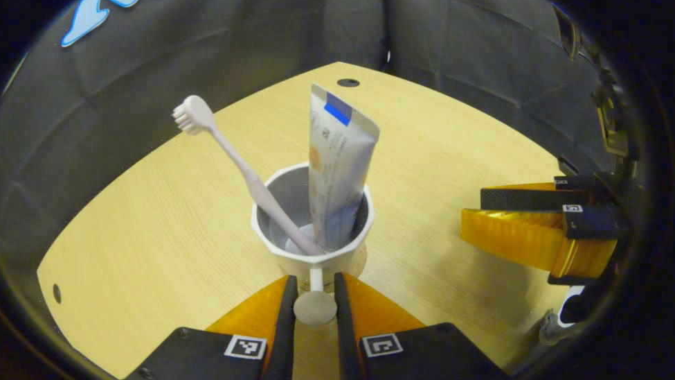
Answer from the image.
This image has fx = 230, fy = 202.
closest to lens, the spot at column 488, row 179 or the spot at column 444, row 243 ... The spot at column 444, row 243
depth at the spot at column 233, row 74 ... 395 millimeters
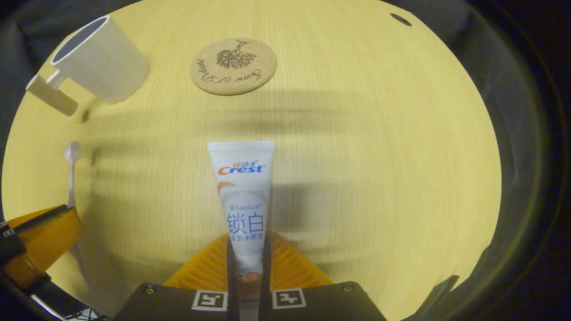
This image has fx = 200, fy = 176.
depth at the spot at column 166, row 82 ... 166 millimeters
